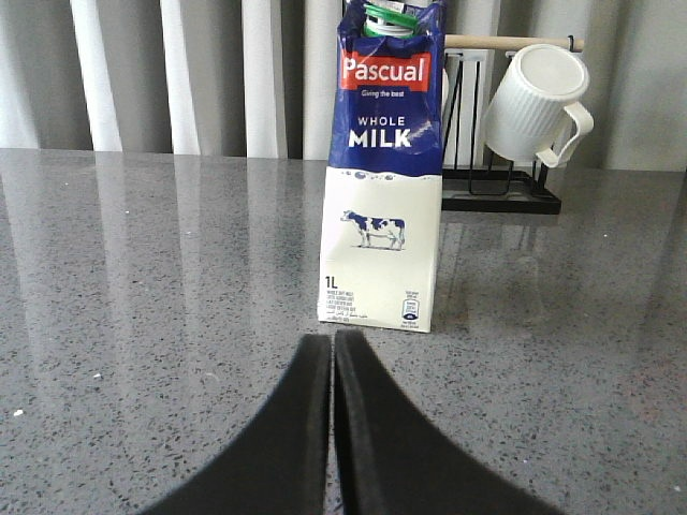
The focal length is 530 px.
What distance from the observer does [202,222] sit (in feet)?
1.701

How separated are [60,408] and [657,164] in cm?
76.1

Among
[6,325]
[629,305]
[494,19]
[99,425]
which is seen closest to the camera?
[99,425]

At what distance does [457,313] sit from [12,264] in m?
0.345

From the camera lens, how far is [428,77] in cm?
28.8

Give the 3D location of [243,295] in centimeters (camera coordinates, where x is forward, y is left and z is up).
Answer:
(38.7, 7.4, -4.3)

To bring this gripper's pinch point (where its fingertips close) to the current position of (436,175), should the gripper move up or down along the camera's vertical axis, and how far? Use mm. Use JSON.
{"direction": "up", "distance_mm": 68}

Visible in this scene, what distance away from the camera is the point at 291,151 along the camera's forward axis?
2.533 feet

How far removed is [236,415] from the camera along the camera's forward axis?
27.0cm

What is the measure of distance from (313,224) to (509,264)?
0.618 feet

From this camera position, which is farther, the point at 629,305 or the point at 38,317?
the point at 629,305

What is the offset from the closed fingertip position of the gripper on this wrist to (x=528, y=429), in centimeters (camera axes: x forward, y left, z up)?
(15.2, -9.3, -6.4)

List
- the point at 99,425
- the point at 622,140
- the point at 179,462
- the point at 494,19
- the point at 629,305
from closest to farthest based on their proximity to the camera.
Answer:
the point at 179,462, the point at 99,425, the point at 629,305, the point at 494,19, the point at 622,140

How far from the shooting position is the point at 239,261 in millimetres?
440

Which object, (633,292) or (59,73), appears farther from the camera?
(59,73)

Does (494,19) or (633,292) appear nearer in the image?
(633,292)

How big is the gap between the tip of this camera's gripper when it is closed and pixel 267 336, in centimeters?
22.9

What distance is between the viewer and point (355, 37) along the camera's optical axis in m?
0.285

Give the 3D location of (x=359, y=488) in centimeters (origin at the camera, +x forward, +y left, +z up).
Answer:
(7.5, -0.2, -3.6)

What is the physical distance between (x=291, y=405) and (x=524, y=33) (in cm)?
73.8

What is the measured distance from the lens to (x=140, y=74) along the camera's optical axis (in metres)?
0.747

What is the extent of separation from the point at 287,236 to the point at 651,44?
547 millimetres

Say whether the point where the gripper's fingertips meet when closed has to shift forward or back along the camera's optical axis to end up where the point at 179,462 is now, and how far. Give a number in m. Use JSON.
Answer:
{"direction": "forward", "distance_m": 0.125}

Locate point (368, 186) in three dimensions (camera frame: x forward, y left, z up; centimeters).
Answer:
(30.7, -1.4, 2.9)

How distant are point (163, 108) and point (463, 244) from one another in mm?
509

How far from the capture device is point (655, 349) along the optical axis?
337mm

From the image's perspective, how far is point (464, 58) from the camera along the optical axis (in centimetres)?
54.7
